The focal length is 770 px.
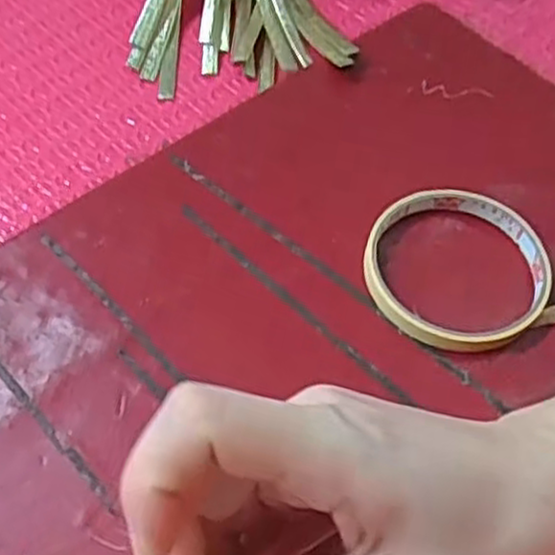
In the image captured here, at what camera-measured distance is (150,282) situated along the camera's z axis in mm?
348

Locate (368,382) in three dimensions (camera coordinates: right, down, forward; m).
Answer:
(0.039, 0.045, 0.330)

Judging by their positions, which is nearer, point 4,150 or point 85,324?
point 85,324

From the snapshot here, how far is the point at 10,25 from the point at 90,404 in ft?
0.94

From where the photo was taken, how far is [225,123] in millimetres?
422

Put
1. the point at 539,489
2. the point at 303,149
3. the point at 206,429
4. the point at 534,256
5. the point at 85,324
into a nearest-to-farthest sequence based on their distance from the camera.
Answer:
the point at 206,429 → the point at 539,489 → the point at 85,324 → the point at 534,256 → the point at 303,149

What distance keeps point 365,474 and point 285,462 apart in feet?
0.06

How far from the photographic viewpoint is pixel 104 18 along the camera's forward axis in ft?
1.60

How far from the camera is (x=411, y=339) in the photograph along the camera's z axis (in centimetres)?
34.2

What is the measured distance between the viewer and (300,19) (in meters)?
0.49

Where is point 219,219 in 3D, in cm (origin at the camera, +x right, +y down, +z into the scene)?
(-2.9, -2.8, 37.5)

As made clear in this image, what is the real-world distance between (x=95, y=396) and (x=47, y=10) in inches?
11.44

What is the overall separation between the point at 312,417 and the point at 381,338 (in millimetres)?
178

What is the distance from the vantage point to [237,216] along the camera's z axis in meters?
0.38

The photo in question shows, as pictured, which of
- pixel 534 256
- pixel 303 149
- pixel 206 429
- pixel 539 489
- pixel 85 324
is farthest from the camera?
pixel 303 149

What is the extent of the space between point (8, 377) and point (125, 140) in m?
0.17

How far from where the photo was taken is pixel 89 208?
0.37 meters

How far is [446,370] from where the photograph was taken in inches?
13.17

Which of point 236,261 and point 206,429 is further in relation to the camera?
point 236,261

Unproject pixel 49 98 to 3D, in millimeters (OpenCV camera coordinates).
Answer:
(-133, -104, 443)

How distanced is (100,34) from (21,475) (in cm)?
29.4

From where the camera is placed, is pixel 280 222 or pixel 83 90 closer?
pixel 280 222

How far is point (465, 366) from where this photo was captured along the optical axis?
1.101 ft
